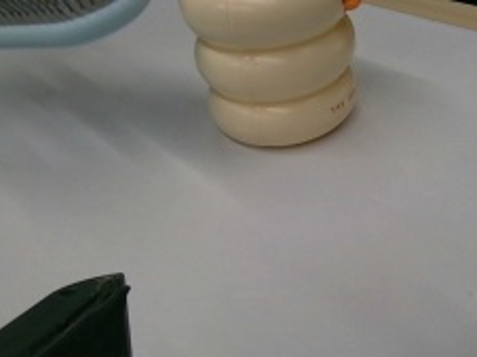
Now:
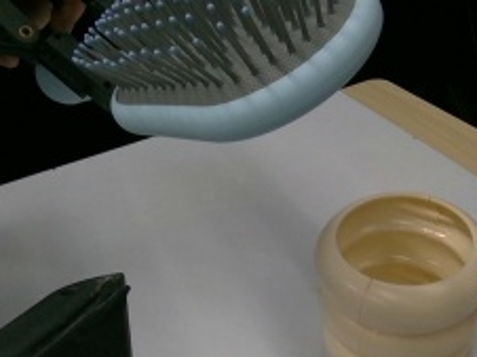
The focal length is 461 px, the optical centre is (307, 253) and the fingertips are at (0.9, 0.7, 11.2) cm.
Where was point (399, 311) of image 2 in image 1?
[267, 13]
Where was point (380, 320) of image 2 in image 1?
[253, 32]
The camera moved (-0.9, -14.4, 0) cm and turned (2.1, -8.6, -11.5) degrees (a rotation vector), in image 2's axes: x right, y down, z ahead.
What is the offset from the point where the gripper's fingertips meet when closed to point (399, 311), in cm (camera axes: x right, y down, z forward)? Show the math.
In image 1: (267, 13)
Lens distortion: small
Corrected for the turn = (267, 13) rotated by (-2.1, 8.6, 11.5) degrees = (382, 36)
Disparity in y = 36 − 311 = -275 px
Pixels from centre = 36 − 253 = -217 px
Depth = (focal length × move down − pixels from centre × move ahead) / disparity = (461 × (-14.4) − (-217) × 0) / (-275) = (-6638.4 − 0) / (-275) = -6638.4 / (-275) = 24.1 cm
Right of the camera = (x − centre x) × depth / focal length = (399 − 307) × 24.1 / 461 = 4.8 cm
Down from the camera = (y − centre y) × depth / focal length = (311 − 253) × 24.1 / 461 = 3.0 cm
From the fingertips = (right, down, depth) − fingertips = (4.8, 3.0, 24.1) − (0.9, 0.7, 11.2) = (3.9, 2.3, 12.9) cm
Between the fingers? no
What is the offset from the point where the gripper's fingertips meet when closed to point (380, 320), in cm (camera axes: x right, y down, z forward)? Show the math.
In image 1: (253, 32)
Lens distortion: small
Corrected for the turn = (253, 32) rotated by (-2.1, 8.6, 11.5) degrees = (365, 53)
Disparity in y = 53 − 320 = -267 px
Pixels from centre = 53 − 253 = -200 px
Depth = (focal length × move down − pixels from centre × move ahead) / disparity = (461 × (-14.4) − (-200) × 0) / (-267) = (-6638.4 − 0) / (-267) = -6638.4 / (-267) = 24.9 cm
Right of the camera = (x − centre x) × depth / focal length = (380 − 307) × 24.9 / 461 = 3.9 cm
Down from the camera = (y − centre y) × depth / focal length = (320 − 253) × 24.9 / 461 = 3.6 cm
From the fingertips = (right, down, depth) − fingertips = (3.9, 3.6, 24.9) − (0.9, 0.7, 11.2) = (3.0, 2.9, 13.7) cm
Between the fingers? no
